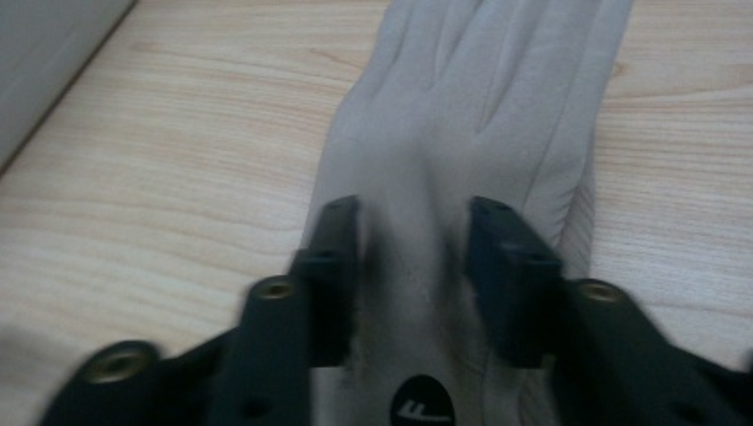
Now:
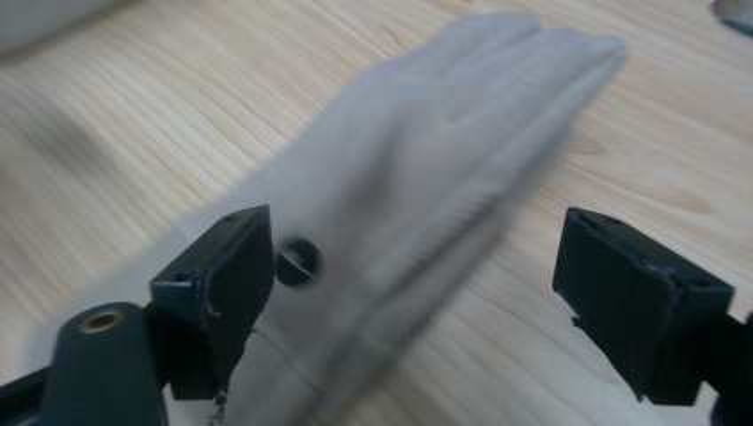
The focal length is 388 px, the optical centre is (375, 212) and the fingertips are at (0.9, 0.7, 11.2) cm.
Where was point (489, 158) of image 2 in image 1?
[547, 152]
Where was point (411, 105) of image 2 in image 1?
[420, 136]
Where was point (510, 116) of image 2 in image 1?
[546, 89]
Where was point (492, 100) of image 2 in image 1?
[512, 81]
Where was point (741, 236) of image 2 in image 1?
out of view
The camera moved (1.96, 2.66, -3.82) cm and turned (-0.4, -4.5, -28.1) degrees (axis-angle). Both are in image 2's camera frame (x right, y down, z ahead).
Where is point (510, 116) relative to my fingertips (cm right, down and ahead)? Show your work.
Match in image 1: (546, 89)
Lens distortion: small
With the camera's turn undone = (546, 89) rotated by (0.4, 4.5, 28.1) degrees = (624, 188)
Disparity in x = 624 - 510 = 114 px
Pixels from centre = 624 - 375 = 249 px
Depth = (focal length * move right - pixels from centre * move ahead) / disparity = (388 * 1.96 - 249 * (-3.82)) / 114 = (760.48 - (-951.18)) / 114 = 1711.66 / 114 = 15.0 cm
Right of the camera = (x - centre x) * depth / focal length = (510 - 375) * 15.0 / 388 = 5.2 cm
Down from the camera = (y - centre y) * depth / focal length = (116 - 212) * 15.0 / 388 = -3.7 cm
From the fingertips = (right, down, depth) - fingertips = (5.2, -3.7, 15.0) - (0.9, 0.7, 11.2) = (4.3, -4.4, 3.8) cm
Would the fingertips close on that exact spot? no
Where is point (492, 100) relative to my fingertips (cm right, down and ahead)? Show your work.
Match in image 1: (512, 81)
Lens distortion: small
With the camera's turn undone = (512, 81) rotated by (0.4, 4.5, 28.1) degrees = (595, 164)
Disparity in x = 595 - 492 = 103 px
Pixels from centre = 595 - 375 = 220 px
Depth = (focal length * move right - pixels from centre * move ahead) / disparity = (388 * 1.96 - 220 * (-3.82)) / 103 = (760.48 - (-840.4)) / 103 = 1600.88 / 103 = 15.5 cm
Right of the camera = (x - centre x) * depth / focal length = (492 - 375) * 15.5 / 388 = 4.7 cm
Down from the camera = (y - centre y) * depth / focal length = (100 - 212) * 15.5 / 388 = -4.5 cm
From the fingertips = (right, down, depth) - fingertips = (4.7, -4.5, 15.5) - (0.9, 0.7, 11.2) = (3.8, -5.2, 4.3) cm
Would the fingertips close on that exact spot? no
